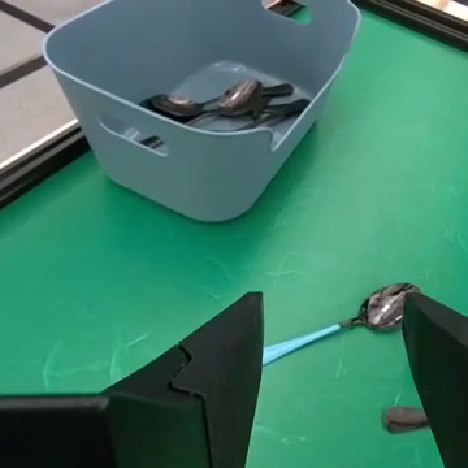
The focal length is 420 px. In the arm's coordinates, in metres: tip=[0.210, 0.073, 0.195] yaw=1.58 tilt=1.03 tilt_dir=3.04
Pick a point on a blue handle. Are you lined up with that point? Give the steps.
Blue handle: pixel (278, 350)
Spot straight below the gripper: (258, 464)
Gap right in the picture ~ 0.012 m
Gap up in the picture ~ 0.075 m
Picture right, in the arm's axes = (cos(yaw), sin(yaw)) = (cos(1.58), sin(1.58)) = (-0.009, 1.000)
Picture up, in the arm's axes = (-sin(yaw), cos(yaw)) = (-1.000, -0.009)
Move = gap right * picture right + gap up * picture up = 0.012 * (-0.009, 1.000) + 0.075 * (-1.000, -0.009) = (-0.075, 0.011) m
Target = tip + move = (0.210, 0.073) + (-0.075, 0.011) = (0.135, 0.084) m
Length of the move = sqrt((-0.075)**2 + 0.011**2) = 0.076 m
Lined up (within 0.02 m)? 0.076 >= 0.02, so no
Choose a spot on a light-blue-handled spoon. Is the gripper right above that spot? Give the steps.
Light-blue-handled spoon: pixel (378, 317)
Spot straight below the gripper: (258, 464)
Gap right in the picture ~ 0.090 m
Gap up in the picture ~ 0.106 m
Picture right, in the arm's axes = (cos(yaw), sin(yaw)) = (cos(1.58), sin(1.58)) = (-0.009, 1.000)
Picture up, in the arm's axes = (-sin(yaw), cos(yaw)) = (-1.000, -0.009)
Move = gap right * picture right + gap up * picture up = 0.090 * (-0.009, 1.000) + 0.106 * (-1.000, -0.009) = (-0.107, 0.089) m
Target = tip + move = (0.210, 0.073) + (-0.107, 0.089) = (0.103, 0.162) m
Length of the move = sqrt((-0.107)**2 + 0.089**2) = 0.139 m
Lined up (within 0.02 m)? 0.139 >= 0.02, so no
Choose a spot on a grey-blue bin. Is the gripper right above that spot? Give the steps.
Grey-blue bin: pixel (139, 50)
Spot straight below the gripper: (258, 464)
Gap right in the picture ~ -0.138 m
Gap up in the picture ~ 0.336 m
Picture right, in the arm's axes = (cos(yaw), sin(yaw)) = (cos(1.58), sin(1.58)) = (-0.009, 1.000)
Picture up, in the arm's axes = (-sin(yaw), cos(yaw)) = (-1.000, -0.009)
Move = gap right * picture right + gap up * picture up = -0.138 * (-0.009, 1.000) + 0.336 * (-1.000, -0.009) = (-0.335, -0.141) m
Target = tip + move = (0.210, 0.073) + (-0.335, -0.141) = (-0.125, -0.068) m
Length of the move = sqrt((-0.335)**2 + (-0.141)**2) = 0.363 m
Lined up (within 0.02 m)? 0.363 >= 0.02, so no
